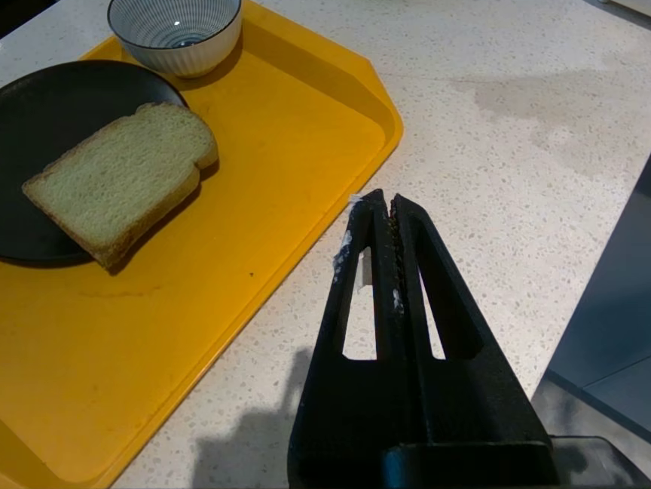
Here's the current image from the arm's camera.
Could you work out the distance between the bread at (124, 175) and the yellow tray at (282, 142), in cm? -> 13
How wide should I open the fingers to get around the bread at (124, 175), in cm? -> 13
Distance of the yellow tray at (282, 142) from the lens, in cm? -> 44
